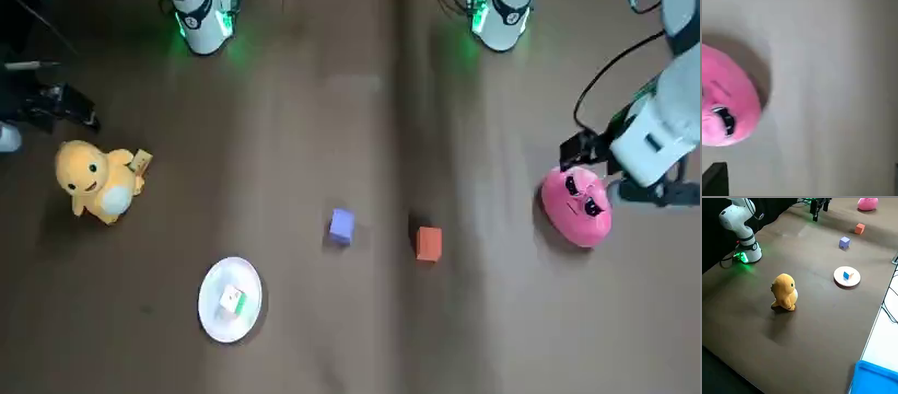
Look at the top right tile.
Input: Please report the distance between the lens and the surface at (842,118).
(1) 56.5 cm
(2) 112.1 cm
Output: 1
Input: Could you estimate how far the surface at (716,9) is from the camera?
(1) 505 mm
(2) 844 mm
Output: 1
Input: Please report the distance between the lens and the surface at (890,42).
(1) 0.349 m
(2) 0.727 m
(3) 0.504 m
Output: 3
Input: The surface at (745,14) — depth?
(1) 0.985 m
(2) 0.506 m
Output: 2
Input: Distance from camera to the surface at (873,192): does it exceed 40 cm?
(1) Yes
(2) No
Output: 1
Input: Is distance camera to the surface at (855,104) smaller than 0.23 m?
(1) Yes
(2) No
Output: 2
